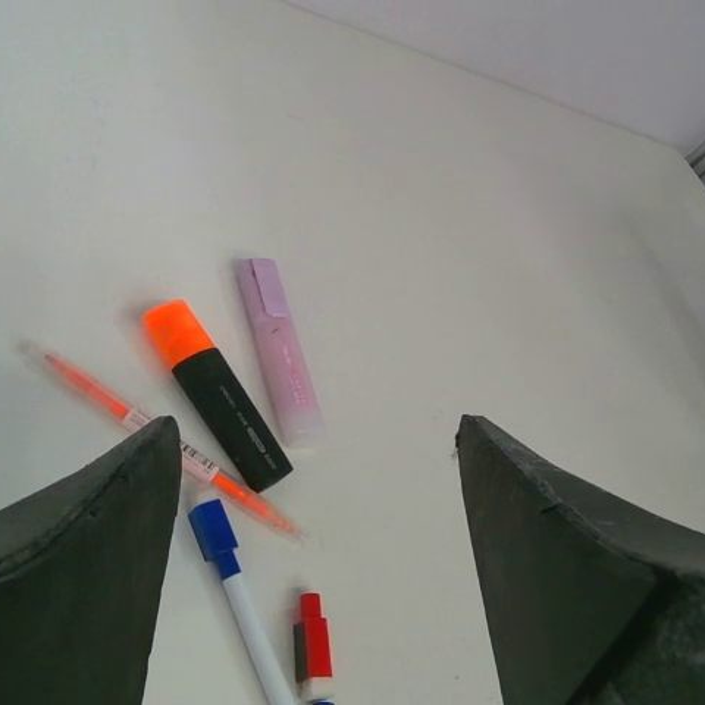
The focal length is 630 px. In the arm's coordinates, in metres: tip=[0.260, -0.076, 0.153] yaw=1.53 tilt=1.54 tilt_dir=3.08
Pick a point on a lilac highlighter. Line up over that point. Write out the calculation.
Lilac highlighter: at (284, 366)
Spot straight below the gripper: (158, 602)
Error right in the image ~ 0.045 m
Error up in the image ~ 0.125 m
Image right, in the arm's axes = (cos(yaw), sin(yaw)) = (cos(1.53), sin(1.53)) = (0.041, 0.999)
Image up, in the arm's axes = (-sin(yaw), cos(yaw)) = (-0.999, 0.041)
Move = error right * image right + error up * image up = 0.045 * (0.041, 0.999) + 0.125 * (-0.999, 0.041) = (-0.123, 0.050) m
New position = tip + move = (0.260, -0.076) + (-0.123, 0.050) = (0.137, -0.026) m
Distance to move = sqrt((-0.123)**2 + 0.050**2) = 0.133 m
Lined up before the move (within 0.02 m)? 0.133 >= 0.02, so no
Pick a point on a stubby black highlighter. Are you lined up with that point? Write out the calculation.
Stubby black highlighter: at (188, 351)
Spot straight below the gripper: (158, 602)
Error right in the image ~ -0.007 m (measured in the arm's xy plane; from this camera angle, the point appears right of the landing spot)
Error up in the image ~ 0.116 m
Image right, in the arm's axes = (cos(yaw), sin(yaw)) = (cos(1.53), sin(1.53)) = (0.041, 0.999)
Image up, in the arm's axes = (-sin(yaw), cos(yaw)) = (-0.999, 0.041)
Move = error right * image right + error up * image up = -0.007 * (0.041, 0.999) + 0.116 * (-0.999, 0.041) = (-0.116, -0.002) m
New position = tip + move = (0.260, -0.076) + (-0.116, -0.002) = (0.144, -0.078) m
Distance to move = sqrt((-0.116)**2 + (-0.002)**2) = 0.116 m
Lined up (within 0.02 m)? 0.116 >= 0.02, so no
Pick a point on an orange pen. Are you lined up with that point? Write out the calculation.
Orange pen: at (102, 392)
Spot straight below the gripper: (158, 602)
Error right in the image ~ -0.042 m
Error up in the image ~ 0.088 m
Image right, in the arm's axes = (cos(yaw), sin(yaw)) = (cos(1.53), sin(1.53)) = (0.041, 0.999)
Image up, in the arm's axes = (-sin(yaw), cos(yaw)) = (-0.999, 0.041)
Move = error right * image right + error up * image up = -0.042 * (0.041, 0.999) + 0.088 * (-0.999, 0.041) = (-0.090, -0.038) m
New position = tip + move = (0.260, -0.076) + (-0.090, -0.038) = (0.170, -0.114) m
Distance to move = sqrt((-0.090)**2 + (-0.038)**2) = 0.098 m
Lined up (within 0.02 m)? 0.098 >= 0.02, so no
